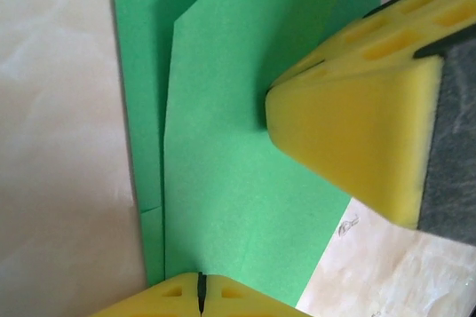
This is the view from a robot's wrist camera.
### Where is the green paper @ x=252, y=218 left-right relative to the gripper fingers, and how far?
Right: 15mm

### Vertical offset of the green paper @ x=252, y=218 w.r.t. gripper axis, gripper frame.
Up: 14mm

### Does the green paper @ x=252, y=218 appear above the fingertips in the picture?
Yes

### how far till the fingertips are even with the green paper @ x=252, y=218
15mm

